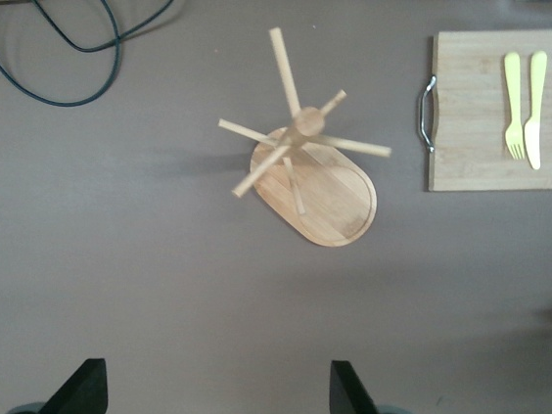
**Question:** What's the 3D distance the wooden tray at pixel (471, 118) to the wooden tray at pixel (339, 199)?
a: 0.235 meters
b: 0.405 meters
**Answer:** a

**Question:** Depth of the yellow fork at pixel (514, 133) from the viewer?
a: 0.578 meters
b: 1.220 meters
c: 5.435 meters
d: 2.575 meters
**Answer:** a

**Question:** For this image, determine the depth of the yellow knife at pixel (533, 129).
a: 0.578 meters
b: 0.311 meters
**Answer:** a

